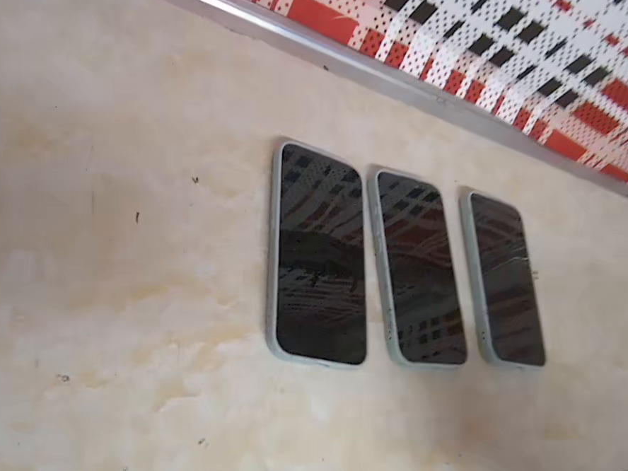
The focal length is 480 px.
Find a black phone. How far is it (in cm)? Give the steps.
Pixel: (496, 240)
Edges: (488, 198), (514, 363)
Size in the image = sqrt((514 - 488)^2 + (363 - 198)^2) = 167 px
Real size ≈ 14.3 cm
Depth = focal length * real size / size in the image = 480 * 14.3 / 167 = 41.1 cm
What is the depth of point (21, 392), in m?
0.22
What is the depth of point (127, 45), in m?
0.31
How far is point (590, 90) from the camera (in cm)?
52.7
